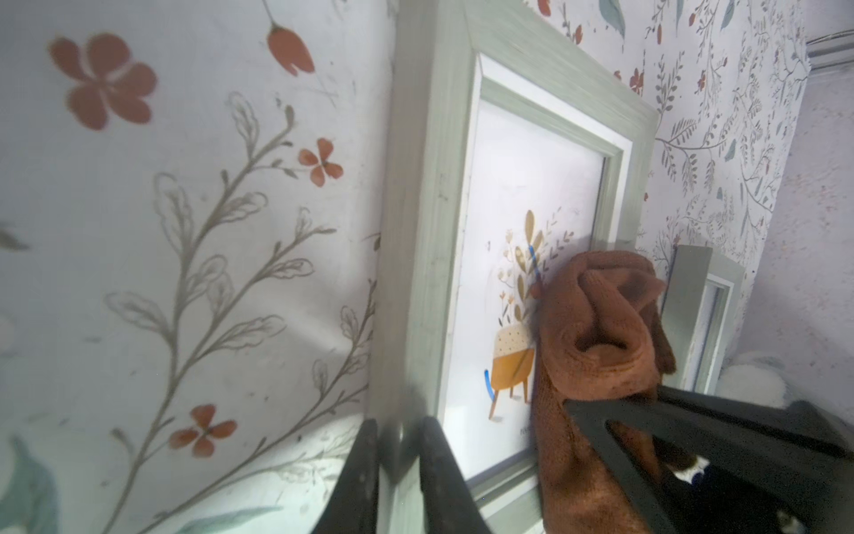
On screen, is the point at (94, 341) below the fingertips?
no
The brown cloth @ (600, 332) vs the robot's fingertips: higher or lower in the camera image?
higher
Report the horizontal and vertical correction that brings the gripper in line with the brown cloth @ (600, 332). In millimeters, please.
right: 83, then up: 6
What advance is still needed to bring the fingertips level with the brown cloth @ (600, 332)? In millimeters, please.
39
